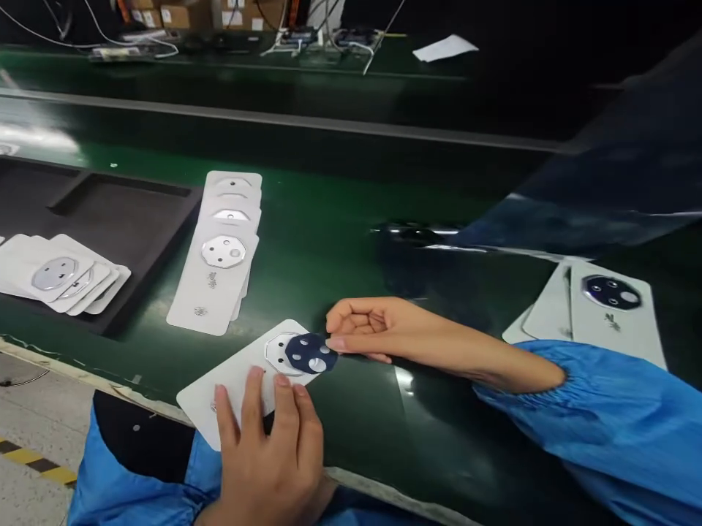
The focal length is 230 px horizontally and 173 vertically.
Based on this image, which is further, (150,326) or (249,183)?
(249,183)

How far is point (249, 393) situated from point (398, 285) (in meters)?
0.246

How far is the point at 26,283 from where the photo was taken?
4.95 inches

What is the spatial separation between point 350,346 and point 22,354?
37.0 cm

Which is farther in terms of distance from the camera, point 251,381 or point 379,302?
point 379,302

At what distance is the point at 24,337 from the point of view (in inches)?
5.18

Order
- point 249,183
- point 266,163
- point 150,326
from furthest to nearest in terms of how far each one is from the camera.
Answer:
point 266,163
point 249,183
point 150,326

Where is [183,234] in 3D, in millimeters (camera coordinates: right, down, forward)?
(-204, -54, 256)

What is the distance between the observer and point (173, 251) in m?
0.246

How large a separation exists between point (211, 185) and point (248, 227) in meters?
0.097

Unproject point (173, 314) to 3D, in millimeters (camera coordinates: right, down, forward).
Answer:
(-190, 81, 216)

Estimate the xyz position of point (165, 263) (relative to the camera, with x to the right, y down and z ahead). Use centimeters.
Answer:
(-22.1, -0.1, 23.7)

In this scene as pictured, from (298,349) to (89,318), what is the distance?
0.764ft

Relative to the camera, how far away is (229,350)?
23.0 cm

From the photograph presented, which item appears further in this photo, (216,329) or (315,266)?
(315,266)

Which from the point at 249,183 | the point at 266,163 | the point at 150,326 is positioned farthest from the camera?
the point at 266,163

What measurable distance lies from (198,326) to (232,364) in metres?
0.067

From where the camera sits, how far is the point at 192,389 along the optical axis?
0.631 ft

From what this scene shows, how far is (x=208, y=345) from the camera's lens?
0.223 meters

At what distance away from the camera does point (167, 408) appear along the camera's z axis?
0.579 ft

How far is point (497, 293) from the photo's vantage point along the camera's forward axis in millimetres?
404

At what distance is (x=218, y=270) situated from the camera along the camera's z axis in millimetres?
247

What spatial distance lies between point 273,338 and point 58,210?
0.405 m
